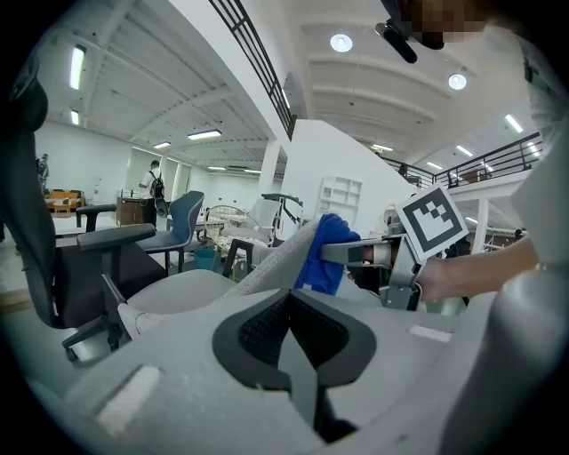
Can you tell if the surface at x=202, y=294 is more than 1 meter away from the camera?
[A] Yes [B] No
B
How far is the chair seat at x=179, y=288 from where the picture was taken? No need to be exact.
0.4 meters
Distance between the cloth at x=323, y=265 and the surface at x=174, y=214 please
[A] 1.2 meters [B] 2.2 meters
A
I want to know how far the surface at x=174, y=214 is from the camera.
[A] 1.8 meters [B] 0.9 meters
B
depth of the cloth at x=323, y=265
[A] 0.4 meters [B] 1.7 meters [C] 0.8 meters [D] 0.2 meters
D
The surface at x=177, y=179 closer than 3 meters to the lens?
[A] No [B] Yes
A
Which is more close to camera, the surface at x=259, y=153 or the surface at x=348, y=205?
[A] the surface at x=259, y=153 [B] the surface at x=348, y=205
B
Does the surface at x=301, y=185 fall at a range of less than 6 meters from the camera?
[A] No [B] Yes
B
